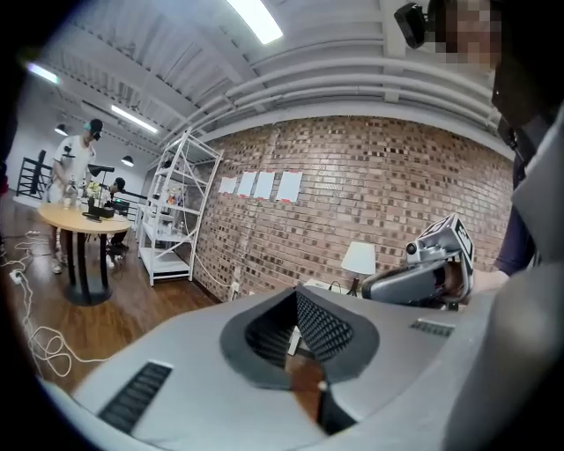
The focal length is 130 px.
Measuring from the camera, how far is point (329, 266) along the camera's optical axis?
966mm

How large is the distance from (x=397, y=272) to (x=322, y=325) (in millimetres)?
97

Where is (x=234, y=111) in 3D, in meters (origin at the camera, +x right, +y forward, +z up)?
(-0.805, 1.512, 1.594)

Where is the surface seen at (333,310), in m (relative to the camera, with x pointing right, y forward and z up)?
(0.024, 0.064, -0.050)

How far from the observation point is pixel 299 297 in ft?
0.321

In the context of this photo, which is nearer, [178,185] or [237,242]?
[237,242]

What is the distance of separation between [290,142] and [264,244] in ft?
3.603

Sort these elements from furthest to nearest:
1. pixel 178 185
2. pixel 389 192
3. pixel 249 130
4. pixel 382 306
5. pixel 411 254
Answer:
1. pixel 178 185
2. pixel 249 130
3. pixel 389 192
4. pixel 411 254
5. pixel 382 306

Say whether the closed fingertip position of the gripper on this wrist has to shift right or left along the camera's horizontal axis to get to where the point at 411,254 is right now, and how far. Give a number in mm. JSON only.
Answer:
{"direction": "right", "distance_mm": 173}

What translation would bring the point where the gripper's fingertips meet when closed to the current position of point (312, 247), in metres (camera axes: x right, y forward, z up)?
(0.165, 0.931, -0.157)

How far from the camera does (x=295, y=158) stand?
1.245m

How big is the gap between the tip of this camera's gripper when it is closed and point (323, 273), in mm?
962

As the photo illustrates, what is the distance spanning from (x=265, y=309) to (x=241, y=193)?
1.532 metres

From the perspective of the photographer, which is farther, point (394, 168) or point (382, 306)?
point (394, 168)

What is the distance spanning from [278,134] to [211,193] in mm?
1198

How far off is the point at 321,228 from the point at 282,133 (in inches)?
46.54

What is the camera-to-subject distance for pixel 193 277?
5.221 feet

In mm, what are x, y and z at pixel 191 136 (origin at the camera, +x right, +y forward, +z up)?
(-1225, 1258, 1051)

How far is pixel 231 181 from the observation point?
5.114ft

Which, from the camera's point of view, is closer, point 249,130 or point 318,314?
point 318,314

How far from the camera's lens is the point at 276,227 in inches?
47.19

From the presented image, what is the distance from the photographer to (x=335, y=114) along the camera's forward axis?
3.785 feet

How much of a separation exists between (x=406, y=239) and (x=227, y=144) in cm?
247.2

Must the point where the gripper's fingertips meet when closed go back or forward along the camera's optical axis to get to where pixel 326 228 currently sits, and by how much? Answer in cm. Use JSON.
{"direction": "forward", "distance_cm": 91.4}

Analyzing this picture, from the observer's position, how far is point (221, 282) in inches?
53.23

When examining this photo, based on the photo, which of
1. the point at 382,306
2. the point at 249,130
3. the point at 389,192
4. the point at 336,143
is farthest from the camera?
the point at 249,130

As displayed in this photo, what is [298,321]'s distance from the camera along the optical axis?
0.316 ft
